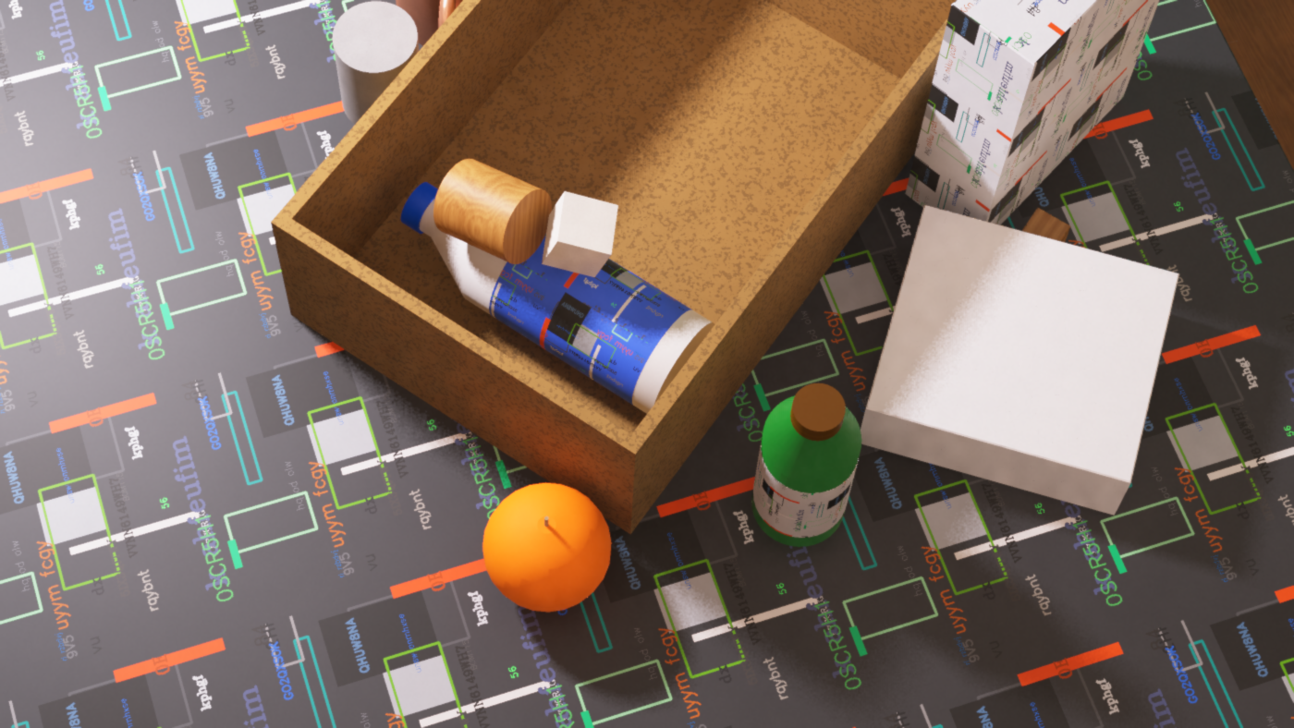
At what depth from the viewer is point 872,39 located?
1.645 meters

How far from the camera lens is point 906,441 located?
152.5 centimetres

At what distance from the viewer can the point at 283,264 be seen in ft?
4.960

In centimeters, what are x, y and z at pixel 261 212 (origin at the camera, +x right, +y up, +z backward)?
(-24.8, 9.7, -160.7)

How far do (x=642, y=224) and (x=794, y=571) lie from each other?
25.4 cm

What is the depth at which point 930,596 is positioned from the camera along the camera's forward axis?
4.936ft

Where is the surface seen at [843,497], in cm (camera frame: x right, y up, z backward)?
(11.6, -7.9, -147.2)

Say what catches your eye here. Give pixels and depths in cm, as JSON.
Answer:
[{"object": "cylinder", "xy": [371, 53], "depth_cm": 157.6}, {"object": "box", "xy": [1019, 96], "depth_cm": 144.8}]

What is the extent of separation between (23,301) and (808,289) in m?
0.495

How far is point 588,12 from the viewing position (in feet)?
5.505

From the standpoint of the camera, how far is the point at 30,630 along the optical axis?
1479mm

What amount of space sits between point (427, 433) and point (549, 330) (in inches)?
4.03

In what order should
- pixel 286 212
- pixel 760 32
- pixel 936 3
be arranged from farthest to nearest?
pixel 760 32 → pixel 936 3 → pixel 286 212

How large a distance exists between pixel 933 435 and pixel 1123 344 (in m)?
0.131

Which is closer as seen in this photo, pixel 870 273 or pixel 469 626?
pixel 469 626

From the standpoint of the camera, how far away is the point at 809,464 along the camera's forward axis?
1.421 meters

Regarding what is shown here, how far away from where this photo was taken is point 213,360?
5.117 ft

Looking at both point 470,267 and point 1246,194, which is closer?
point 470,267
